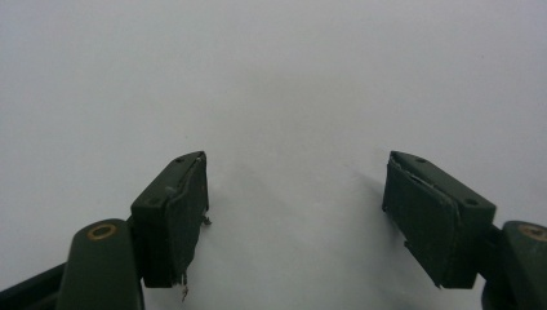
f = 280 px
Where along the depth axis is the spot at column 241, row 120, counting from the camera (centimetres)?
13.1

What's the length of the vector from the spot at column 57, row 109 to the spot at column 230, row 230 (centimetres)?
10.4

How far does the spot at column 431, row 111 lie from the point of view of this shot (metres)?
0.132

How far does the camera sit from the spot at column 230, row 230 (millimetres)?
106

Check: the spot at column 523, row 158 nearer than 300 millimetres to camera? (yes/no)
Yes

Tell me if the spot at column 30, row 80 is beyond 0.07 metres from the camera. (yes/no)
Yes

